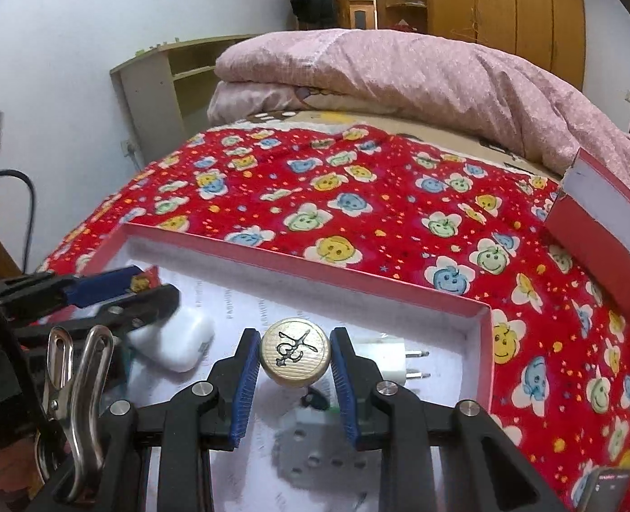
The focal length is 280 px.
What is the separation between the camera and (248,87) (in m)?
0.598

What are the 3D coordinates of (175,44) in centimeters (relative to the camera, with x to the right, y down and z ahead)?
(-57.1, -91.7, 81.8)

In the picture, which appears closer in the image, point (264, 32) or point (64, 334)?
point (64, 334)

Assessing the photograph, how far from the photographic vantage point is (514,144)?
430 millimetres

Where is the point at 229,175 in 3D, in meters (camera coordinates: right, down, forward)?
(-0.104, -0.099, 0.319)

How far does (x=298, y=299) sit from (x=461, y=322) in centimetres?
10.0

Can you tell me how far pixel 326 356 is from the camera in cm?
10.8

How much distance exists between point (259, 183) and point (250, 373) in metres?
0.242

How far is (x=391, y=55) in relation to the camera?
0.487 metres

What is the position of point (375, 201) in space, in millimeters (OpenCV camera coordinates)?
(58, -53, 260)

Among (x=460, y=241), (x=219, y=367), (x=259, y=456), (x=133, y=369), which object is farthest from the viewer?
(x=460, y=241)

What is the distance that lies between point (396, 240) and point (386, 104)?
0.428m

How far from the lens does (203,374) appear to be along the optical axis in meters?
0.143

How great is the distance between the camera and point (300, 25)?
7.649 feet

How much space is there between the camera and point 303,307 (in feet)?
0.559

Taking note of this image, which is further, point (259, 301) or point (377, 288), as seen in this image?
point (259, 301)

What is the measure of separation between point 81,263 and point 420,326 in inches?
12.03

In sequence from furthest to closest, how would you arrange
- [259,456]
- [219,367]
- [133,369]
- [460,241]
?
[460,241] → [133,369] → [259,456] → [219,367]

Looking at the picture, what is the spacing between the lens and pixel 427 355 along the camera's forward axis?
5.43 inches

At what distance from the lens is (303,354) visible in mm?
108

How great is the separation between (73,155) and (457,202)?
56.31 inches

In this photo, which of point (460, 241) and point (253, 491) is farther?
point (460, 241)

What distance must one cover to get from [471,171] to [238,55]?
61.6 centimetres
